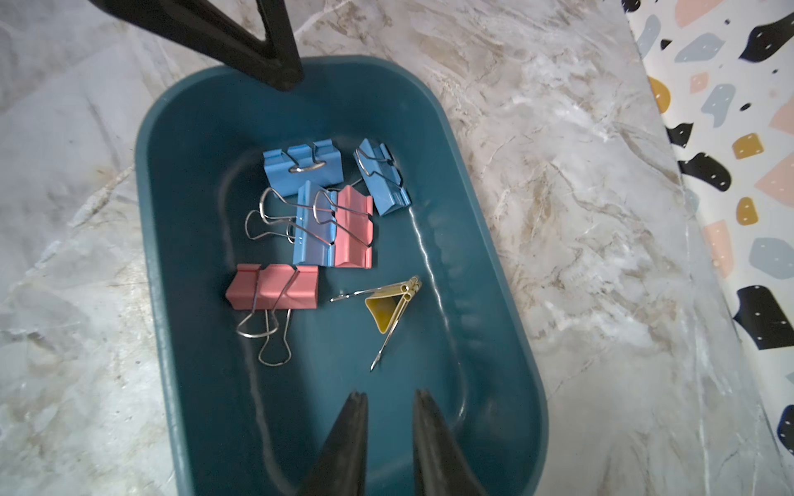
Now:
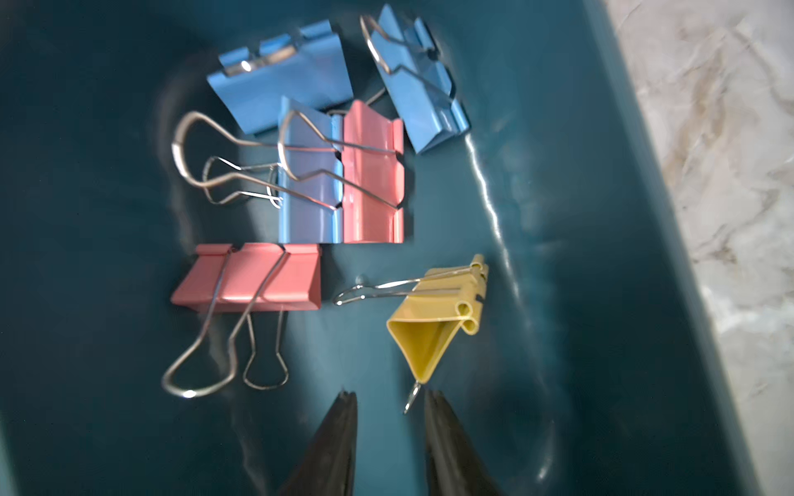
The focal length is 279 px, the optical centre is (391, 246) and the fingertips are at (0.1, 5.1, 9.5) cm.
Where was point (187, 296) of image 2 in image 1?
[236, 293]
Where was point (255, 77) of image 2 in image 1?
[290, 168]
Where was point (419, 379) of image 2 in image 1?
[383, 332]
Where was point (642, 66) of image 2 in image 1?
[506, 177]
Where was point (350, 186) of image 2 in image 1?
[343, 231]
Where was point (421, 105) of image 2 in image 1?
[383, 189]
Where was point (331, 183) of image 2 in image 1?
[330, 229]
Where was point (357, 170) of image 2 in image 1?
[346, 222]
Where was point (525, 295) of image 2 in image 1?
[444, 303]
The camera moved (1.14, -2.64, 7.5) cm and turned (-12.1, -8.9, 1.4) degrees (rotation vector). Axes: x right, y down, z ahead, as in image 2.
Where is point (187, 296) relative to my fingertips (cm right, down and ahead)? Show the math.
Match in image 1: (236, 293)
Lens distortion: small
Corrected for the turn = (236, 293) rotated by (12.1, 8.9, -1.4) degrees = (291, 235)
Shift in x = 291 - 187 = 104 px
Pixels from centre = 291 - 391 = -100 px
Depth = (focal length · move right - pixels from centre · move ahead) / shift = (279 · 1.14 - (-100) · 7.5) / 104 = (318.06 - (-750)) / 104 = 1068.06 / 104 = 10.3 cm
Right of the camera = (x - centre x) · depth / focal length = (187 - 391) · 10.3 / 279 = -7.5 cm
Down from the camera = (y - centre y) · depth / focal length = (296 - 246) · 10.3 / 279 = 1.8 cm
Offset = (right, down, depth) - fingertips = (-7.5, 1.8, 10.3) - (0.1, 5.1, 9.5) = (-7.6, -3.3, 0.8) cm
Is that point where the fingertips would close? no
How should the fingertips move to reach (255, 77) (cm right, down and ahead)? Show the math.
Match in image 1: (290, 168)
Lens distortion: small
Corrected for the turn = (290, 168) rotated by (12.1, 8.9, -1.4) degrees = (328, 107)
Shift in x = 328 - 255 = 73 px
Pixels from centre = 328 - 391 = -63 px
Depth = (focal length · move right - pixels from centre · move ahead) / shift = (279 · 1.14 - (-63) · 7.5) / 73 = (318.06 - (-472.5)) / 73 = 790.56 / 73 = 10.8 cm
Right of the camera ≈ -5.3 cm
Down from the camera ≈ -6.1 cm
Offset = (right, down, depth) - fingertips = (-5.3, -6.1, 10.8) - (0.1, 5.1, 9.5) = (-5.4, -11.2, 1.3) cm
Is that point where the fingertips would close? no
